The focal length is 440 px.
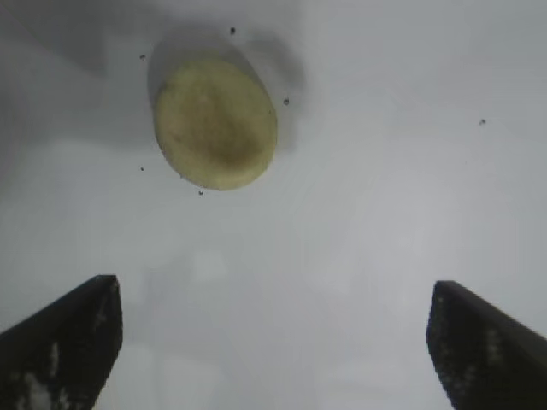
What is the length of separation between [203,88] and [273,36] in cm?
5.0

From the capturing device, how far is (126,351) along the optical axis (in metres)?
0.25

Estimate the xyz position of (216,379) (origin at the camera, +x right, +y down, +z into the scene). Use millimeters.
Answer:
(-35, 107, 257)

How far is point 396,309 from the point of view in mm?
247

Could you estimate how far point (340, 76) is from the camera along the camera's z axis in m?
0.22

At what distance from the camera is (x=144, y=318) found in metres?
0.25

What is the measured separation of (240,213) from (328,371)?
10.7 cm

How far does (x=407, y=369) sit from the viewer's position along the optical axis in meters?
0.25

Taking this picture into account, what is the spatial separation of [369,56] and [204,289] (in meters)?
0.15

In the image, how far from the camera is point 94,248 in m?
0.24

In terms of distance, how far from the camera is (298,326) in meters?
0.25

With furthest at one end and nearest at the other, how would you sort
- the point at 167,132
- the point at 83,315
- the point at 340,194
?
the point at 340,194 → the point at 167,132 → the point at 83,315

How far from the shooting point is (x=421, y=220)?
236 mm

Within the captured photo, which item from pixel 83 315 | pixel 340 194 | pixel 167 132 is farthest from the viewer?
pixel 340 194

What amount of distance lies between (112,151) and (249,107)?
8.3 centimetres

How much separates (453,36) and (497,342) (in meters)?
0.17

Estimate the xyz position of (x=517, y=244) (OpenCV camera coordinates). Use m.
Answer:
(0.130, 0.026, 0.238)

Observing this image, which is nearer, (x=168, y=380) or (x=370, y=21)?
(x=370, y=21)

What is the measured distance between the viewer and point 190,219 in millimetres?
237

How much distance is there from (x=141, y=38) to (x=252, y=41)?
5.4 centimetres

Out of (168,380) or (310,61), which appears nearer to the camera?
(310,61)

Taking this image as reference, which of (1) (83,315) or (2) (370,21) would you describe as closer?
(1) (83,315)

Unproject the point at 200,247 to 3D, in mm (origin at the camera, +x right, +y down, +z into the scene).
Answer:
(-42, 28, 240)
